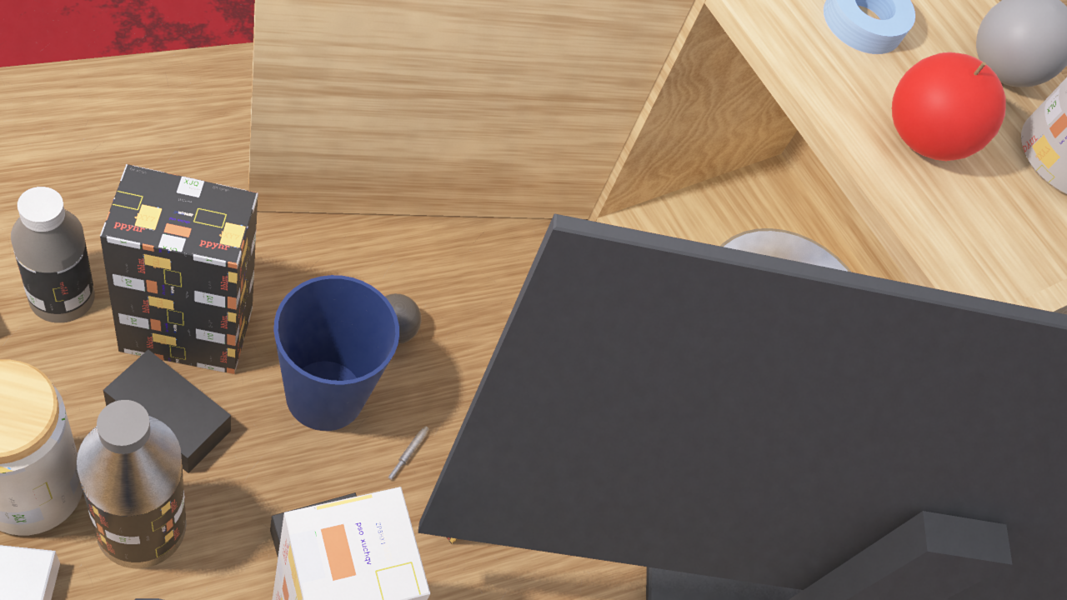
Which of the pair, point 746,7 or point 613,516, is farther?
point 746,7

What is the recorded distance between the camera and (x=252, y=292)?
36.72 inches

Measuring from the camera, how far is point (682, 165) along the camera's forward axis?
106.5 cm

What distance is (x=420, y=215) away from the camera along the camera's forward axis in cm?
104.5

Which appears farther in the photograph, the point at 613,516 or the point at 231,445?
the point at 231,445

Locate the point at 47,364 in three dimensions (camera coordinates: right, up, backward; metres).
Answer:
(-0.380, -0.050, -0.894)

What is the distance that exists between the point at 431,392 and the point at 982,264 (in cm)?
44.5

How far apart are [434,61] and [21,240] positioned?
328mm

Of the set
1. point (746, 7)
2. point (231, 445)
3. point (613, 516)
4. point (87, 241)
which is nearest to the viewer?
point (613, 516)

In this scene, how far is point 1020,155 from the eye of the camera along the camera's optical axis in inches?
31.82

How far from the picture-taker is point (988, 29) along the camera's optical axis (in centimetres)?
81.0

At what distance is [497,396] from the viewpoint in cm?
59.7

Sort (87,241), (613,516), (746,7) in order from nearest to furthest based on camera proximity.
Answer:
(613,516)
(746,7)
(87,241)

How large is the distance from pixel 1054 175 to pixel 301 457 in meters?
0.592

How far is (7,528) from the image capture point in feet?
2.656

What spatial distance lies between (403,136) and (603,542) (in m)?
0.374

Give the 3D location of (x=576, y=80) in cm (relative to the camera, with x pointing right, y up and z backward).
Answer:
(3.4, 17.3, -90.3)

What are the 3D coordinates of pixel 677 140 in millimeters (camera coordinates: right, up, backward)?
(127, 141, -1013)

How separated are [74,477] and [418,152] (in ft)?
1.211

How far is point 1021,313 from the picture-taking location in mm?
499

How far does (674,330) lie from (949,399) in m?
0.149

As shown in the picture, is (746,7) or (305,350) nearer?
(746,7)

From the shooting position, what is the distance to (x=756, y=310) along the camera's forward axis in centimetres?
50.6
